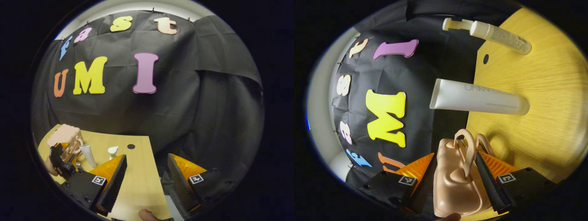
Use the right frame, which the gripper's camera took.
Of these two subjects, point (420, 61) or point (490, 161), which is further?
point (420, 61)

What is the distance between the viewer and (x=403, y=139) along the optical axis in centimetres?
49.8

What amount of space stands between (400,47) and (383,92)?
30.6cm

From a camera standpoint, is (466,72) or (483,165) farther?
(466,72)

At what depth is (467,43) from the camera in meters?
0.433

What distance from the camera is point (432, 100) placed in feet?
0.386

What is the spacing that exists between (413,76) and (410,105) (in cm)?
16.8

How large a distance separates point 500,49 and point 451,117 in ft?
1.328

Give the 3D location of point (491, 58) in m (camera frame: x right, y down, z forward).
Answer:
(0.186, -0.234, 0.297)

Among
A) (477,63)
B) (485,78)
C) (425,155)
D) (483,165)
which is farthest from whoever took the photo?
(425,155)

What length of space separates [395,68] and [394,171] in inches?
30.35

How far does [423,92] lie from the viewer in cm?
46.2

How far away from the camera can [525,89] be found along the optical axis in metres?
0.147

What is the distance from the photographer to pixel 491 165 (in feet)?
0.273

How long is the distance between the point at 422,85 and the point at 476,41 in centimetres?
44.1

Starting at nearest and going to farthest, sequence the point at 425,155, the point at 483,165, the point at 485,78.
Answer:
the point at 483,165
the point at 485,78
the point at 425,155

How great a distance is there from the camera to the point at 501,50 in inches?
8.89

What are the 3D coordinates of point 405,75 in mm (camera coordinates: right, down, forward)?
(-187, -203, 452)

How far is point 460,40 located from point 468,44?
55 millimetres

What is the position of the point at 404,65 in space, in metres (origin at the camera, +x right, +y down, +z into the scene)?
(-0.200, -0.267, 0.445)

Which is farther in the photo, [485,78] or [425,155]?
[425,155]

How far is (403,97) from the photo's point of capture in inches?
18.34

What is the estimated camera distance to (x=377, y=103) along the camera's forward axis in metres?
0.476
